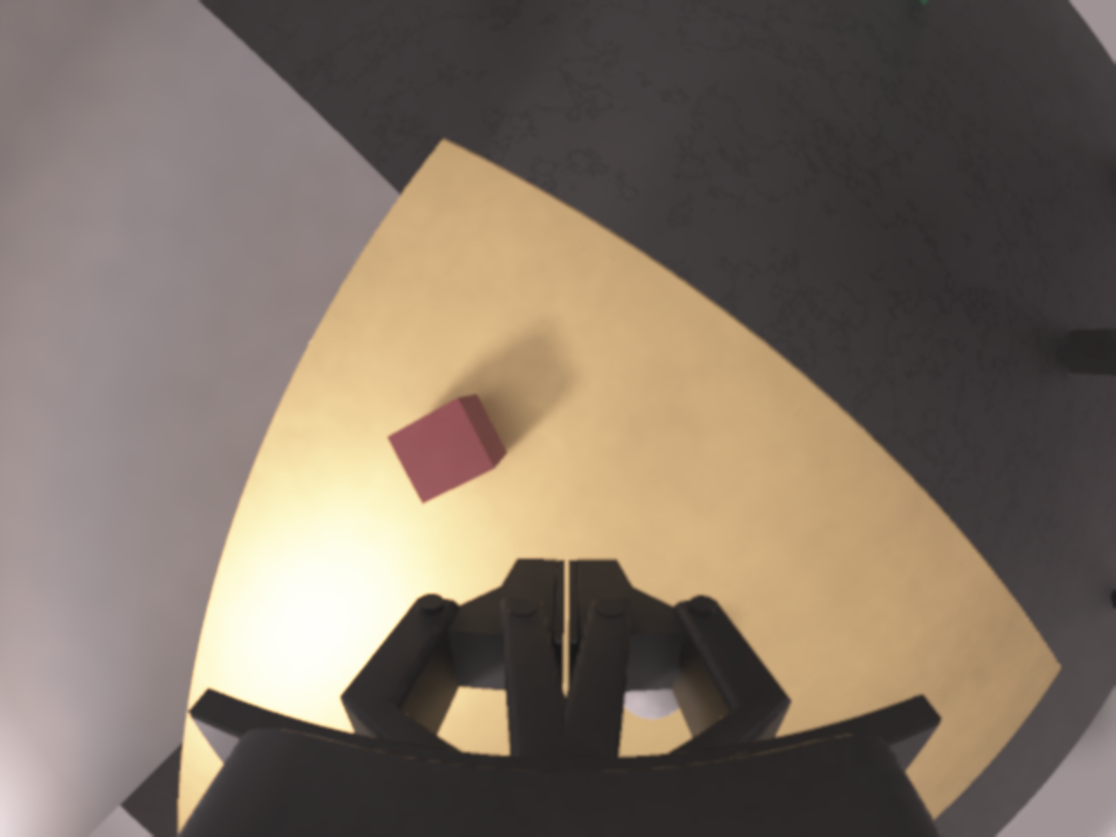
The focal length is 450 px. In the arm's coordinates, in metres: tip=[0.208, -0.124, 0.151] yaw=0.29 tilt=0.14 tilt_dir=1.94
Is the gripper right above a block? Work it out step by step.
Block: pixel (449, 447)
Spot straight below the gripper: (570, 456)
Gap right in the picture ~ -0.054 m
Gap up in the picture ~ 0.011 m
Picture right, in the arm's axes = (cos(yaw), sin(yaw)) = (cos(0.29), sin(0.29)) = (0.958, 0.286)
Picture up, in the arm's axes = (-sin(yaw), cos(yaw)) = (-0.286, 0.958)
Move = gap right * picture right + gap up * picture up = -0.054 * (0.958, 0.286) + 0.011 * (-0.286, 0.958) = (-0.055, -0.005) m
Target = tip + move = (0.208, -0.124) + (-0.055, -0.005) = (0.153, -0.129) m
Distance to move = sqrt((-0.055)**2 + (-0.005)**2) = 0.055 m
Lined up (within 0.02 m)? 0.055 >= 0.02, so no
